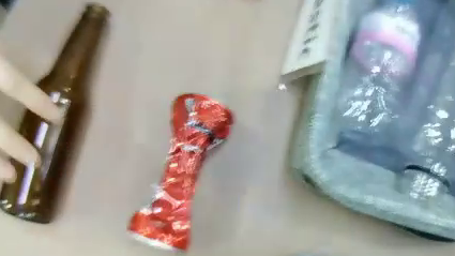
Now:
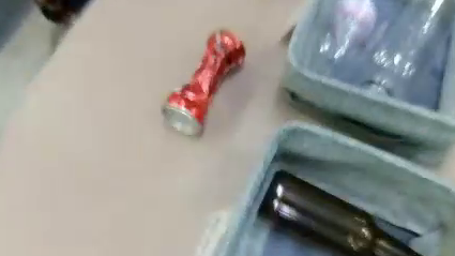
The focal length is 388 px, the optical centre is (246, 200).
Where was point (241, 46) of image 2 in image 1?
[227, 114]
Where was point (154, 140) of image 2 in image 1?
out of view
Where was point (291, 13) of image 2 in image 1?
[292, 30]
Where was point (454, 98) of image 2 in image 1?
out of view
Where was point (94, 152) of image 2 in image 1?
out of view
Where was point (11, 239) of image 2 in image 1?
out of view
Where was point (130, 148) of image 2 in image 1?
out of view
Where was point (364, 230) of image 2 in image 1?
out of view
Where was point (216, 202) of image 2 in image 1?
out of view
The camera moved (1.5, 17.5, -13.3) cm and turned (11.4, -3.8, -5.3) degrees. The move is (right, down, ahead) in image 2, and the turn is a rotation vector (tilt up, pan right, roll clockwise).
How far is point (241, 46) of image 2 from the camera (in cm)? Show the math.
Same point in image 1: (227, 114)
Lens distortion: too large to triangulate
Estimated depth ≈ 43.6 cm
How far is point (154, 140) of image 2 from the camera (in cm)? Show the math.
Same point in image 1: out of view, so can't triangulate
Estimated depth ≈ 44.7 cm
